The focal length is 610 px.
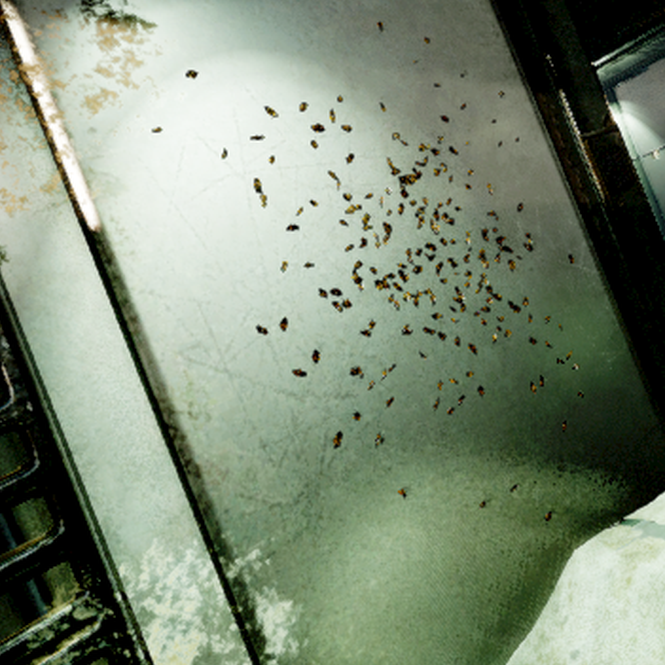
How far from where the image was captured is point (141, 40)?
4.59 feet

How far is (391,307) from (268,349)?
37cm

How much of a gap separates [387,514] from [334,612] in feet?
0.78

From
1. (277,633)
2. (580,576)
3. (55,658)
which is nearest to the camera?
(55,658)

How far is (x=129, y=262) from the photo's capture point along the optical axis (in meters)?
1.33

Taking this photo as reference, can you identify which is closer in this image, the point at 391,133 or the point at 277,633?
the point at 277,633

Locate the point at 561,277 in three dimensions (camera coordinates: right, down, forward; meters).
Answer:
(0.79, -0.19, 2.01)

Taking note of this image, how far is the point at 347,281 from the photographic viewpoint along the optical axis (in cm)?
159

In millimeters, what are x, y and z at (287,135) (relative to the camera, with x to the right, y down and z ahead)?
(-118, -515, 1554)

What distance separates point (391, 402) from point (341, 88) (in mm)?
885

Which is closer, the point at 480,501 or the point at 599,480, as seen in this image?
the point at 480,501

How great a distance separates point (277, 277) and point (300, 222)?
161mm

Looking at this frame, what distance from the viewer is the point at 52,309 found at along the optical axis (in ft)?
4.04

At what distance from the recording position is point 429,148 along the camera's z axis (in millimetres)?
1790

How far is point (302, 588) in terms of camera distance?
143cm

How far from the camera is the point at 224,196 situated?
145 centimetres

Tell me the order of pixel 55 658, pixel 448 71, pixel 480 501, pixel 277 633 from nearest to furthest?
pixel 55 658, pixel 277 633, pixel 480 501, pixel 448 71

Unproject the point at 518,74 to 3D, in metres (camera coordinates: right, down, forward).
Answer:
(0.68, -0.95, 2.06)

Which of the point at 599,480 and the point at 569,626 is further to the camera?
the point at 599,480

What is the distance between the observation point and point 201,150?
144 centimetres

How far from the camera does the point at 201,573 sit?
4.28 ft

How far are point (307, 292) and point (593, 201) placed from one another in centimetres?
129

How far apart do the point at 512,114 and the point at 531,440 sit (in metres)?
1.11
